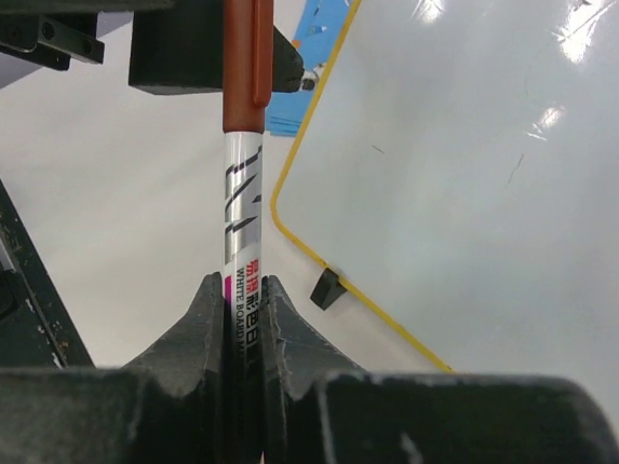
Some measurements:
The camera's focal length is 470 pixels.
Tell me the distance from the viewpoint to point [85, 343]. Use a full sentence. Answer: The camera is separated from point [85, 343] by 39 centimeters.
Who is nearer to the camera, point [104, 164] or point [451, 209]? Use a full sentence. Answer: Of point [104, 164] and point [451, 209], the one in front from the camera's view is point [451, 209].
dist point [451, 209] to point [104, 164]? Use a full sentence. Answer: Taking depth into account, point [451, 209] and point [104, 164] are 38 centimeters apart.
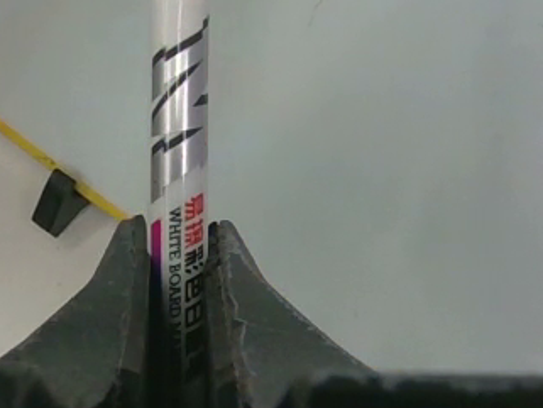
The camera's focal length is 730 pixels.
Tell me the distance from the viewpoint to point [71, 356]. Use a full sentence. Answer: The camera is separated from point [71, 356] by 8 centimeters.
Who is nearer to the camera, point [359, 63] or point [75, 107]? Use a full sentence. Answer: Of point [359, 63] and point [75, 107], the one in front from the camera's view is point [359, 63].
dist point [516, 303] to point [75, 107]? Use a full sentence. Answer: Taking depth into account, point [516, 303] and point [75, 107] are 22 centimeters apart.
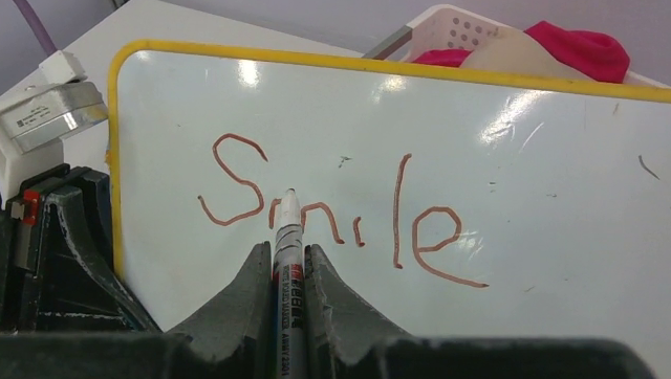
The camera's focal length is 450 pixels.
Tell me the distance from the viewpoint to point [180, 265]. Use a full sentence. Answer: The camera is separated from point [180, 265] by 27 centimeters.
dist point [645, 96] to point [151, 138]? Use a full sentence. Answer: Taking depth into account, point [645, 96] and point [151, 138] are 24 centimeters apart.
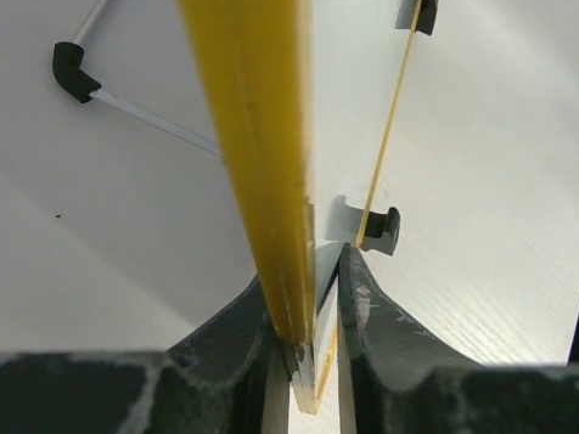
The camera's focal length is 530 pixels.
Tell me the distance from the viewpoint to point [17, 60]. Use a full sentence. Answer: The camera is separated from point [17, 60] by 20 centimeters.
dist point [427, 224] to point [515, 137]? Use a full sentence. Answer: Taking depth into account, point [427, 224] and point [515, 137] are 12 centimeters apart.
